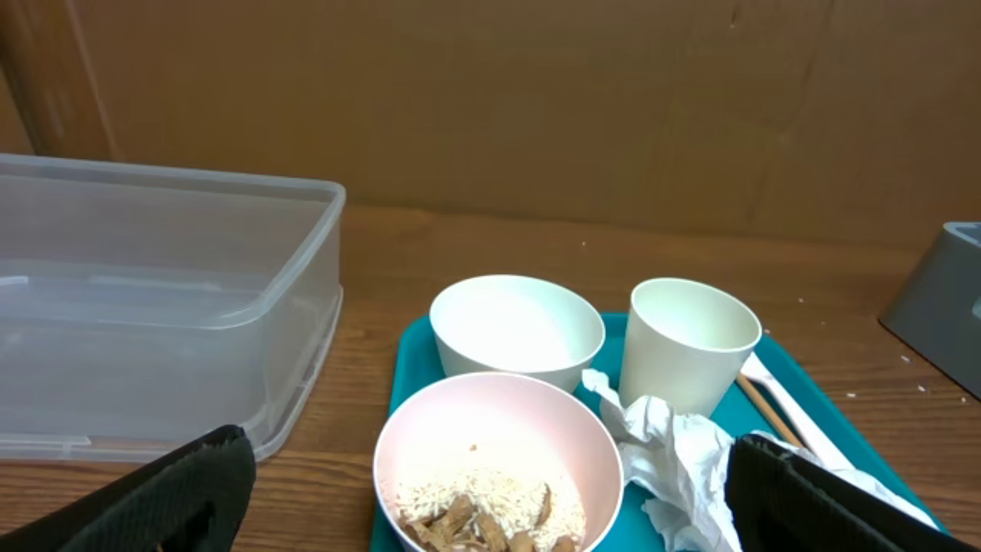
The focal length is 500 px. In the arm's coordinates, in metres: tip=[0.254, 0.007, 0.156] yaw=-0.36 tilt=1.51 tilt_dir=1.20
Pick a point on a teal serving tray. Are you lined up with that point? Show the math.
Teal serving tray: at (738, 414)
Where the gripper would land if it went straight down: below the picture
Error right in the picture ≈ 0.189 m
Error up in the picture ≈ 0.185 m
Picture right, in the arm's axes = (cos(yaw), sin(yaw)) = (cos(-0.36), sin(-0.36)) = (0.936, -0.352)
Picture up, in the arm's axes = (-sin(yaw), cos(yaw)) = (0.352, 0.936)
Move = error right × picture right + error up × picture up = 0.189 × (0.936, -0.352) + 0.185 × (0.352, 0.936) = (0.242, 0.107) m
New position = tip + move = (0.254, 0.007) + (0.242, 0.107) = (0.496, 0.114) m
Distance to move = √(0.242² + 0.107²) = 0.265 m
Lined up (within 0.02 m)? 0.265 ≥ 0.02, so no
